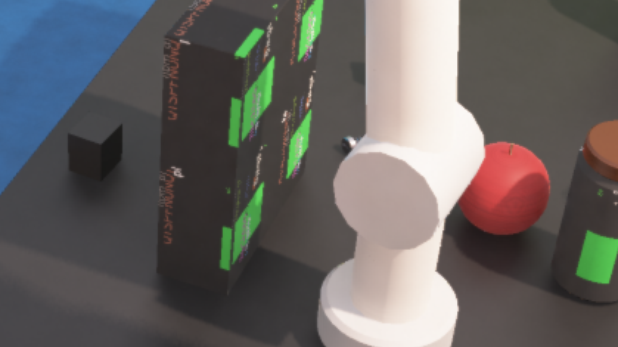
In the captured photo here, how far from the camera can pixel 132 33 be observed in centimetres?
134.4

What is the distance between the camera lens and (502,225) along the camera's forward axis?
3.688 ft

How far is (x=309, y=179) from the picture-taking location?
1.192 meters

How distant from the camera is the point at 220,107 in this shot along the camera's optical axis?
97.3 cm

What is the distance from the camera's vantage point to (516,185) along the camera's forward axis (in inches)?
43.76

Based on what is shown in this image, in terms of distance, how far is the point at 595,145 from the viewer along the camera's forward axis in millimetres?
1038

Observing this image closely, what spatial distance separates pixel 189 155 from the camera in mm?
1007

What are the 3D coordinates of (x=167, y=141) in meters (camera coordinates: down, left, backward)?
(-0.023, 0.099, -1.006)

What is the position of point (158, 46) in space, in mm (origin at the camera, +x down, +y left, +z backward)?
(-118, 140, -1330)

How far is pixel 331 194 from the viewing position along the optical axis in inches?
46.41

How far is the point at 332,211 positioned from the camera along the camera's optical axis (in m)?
1.161

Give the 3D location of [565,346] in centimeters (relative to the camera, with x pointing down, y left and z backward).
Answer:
(12.7, -19.0, -106.1)
